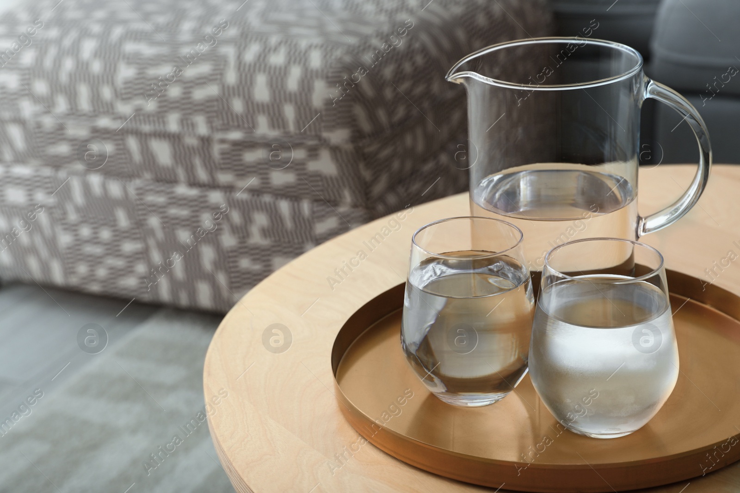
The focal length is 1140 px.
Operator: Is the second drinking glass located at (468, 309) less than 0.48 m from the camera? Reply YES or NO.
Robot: NO
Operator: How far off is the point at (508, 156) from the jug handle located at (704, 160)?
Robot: Approx. 0.154 m
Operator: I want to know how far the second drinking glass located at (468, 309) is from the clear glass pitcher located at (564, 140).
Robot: Approx. 0.166 m
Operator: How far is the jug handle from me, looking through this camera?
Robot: Approx. 0.850 m
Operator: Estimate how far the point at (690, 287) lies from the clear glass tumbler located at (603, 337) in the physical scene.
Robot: Approx. 0.242 m
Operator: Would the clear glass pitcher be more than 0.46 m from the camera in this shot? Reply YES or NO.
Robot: YES
